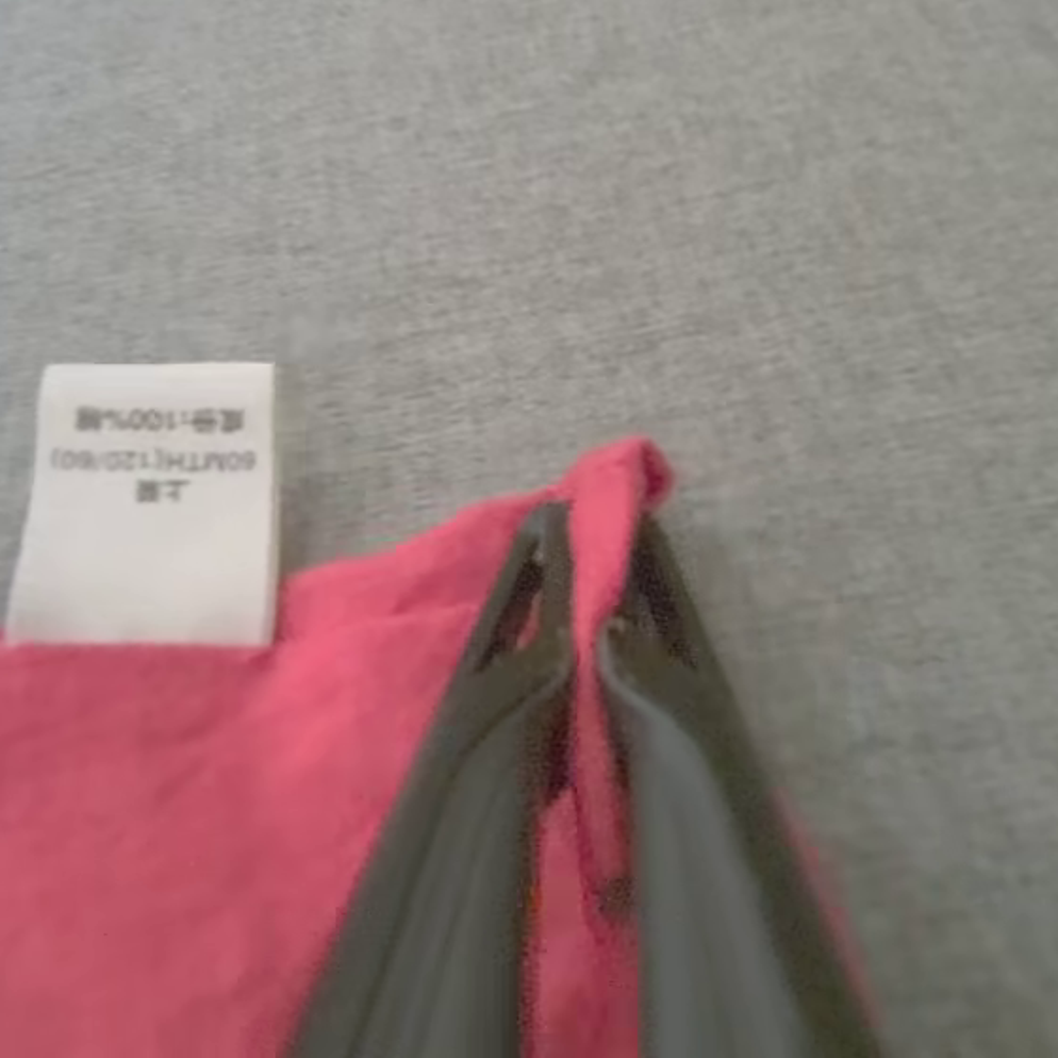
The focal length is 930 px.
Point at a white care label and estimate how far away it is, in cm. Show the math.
Position in the image: (146, 561)
Edge pixels: (30, 501), (275, 504)
Span in pixels = √((275 − 30)² + (504 − 501)²) = 245 px
Real span ≈ 3.0 cm
Depth = focal length × real span / span in pixels = 930 × 3.0 / 245 = 11.4 cm
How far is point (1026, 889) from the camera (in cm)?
8.8
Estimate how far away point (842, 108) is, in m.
0.139
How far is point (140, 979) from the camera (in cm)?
8.7
